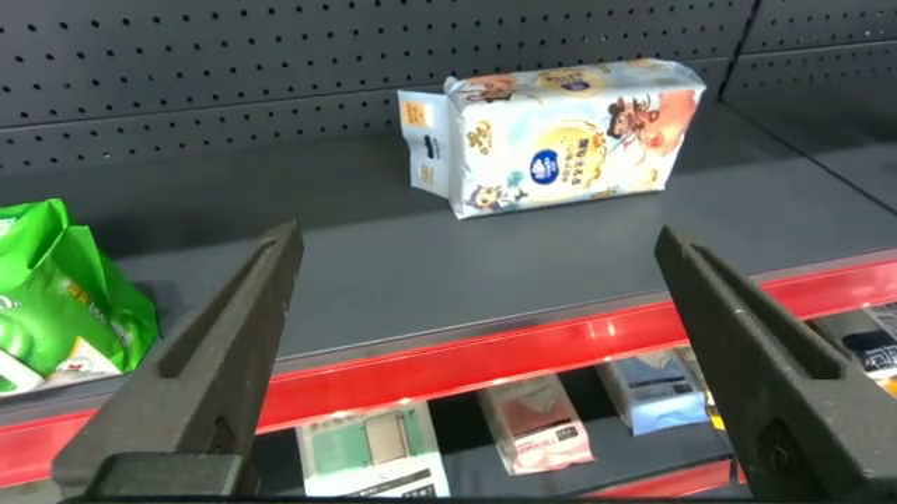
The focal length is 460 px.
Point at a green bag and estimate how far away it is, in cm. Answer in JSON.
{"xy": [79, 329], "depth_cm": 27.5}
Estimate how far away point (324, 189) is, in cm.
45.6
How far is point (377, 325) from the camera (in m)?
0.328
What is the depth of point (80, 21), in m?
0.422
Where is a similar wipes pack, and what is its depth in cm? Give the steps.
Location: (562, 135)
Endpoints: (411, 154), (693, 113)
Span in the image = √((693 − 411)² + (154 − 113)²) = 285 px
True span ≈ 23.9 cm
Depth = focal length × true span ÷ span in the image = 460 × 23.9 ÷ 285 = 38.6 cm
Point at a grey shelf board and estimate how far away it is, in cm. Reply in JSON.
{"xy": [418, 279], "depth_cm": 36.1}
